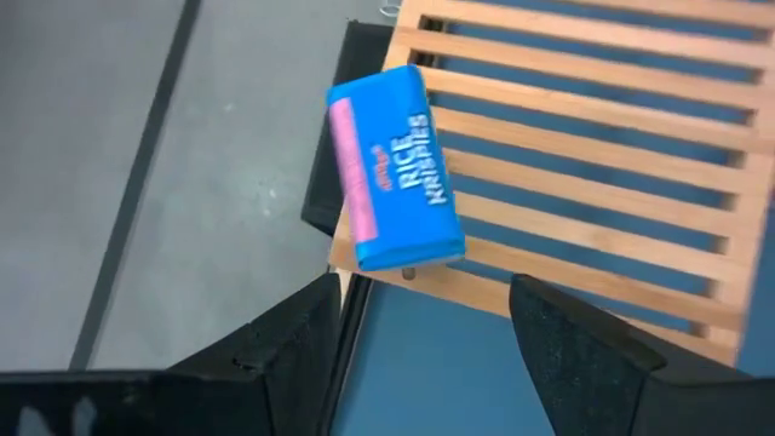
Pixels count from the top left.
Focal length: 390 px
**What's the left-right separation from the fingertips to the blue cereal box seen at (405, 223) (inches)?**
left by 0.2 in

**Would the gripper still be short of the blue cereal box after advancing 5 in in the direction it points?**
no

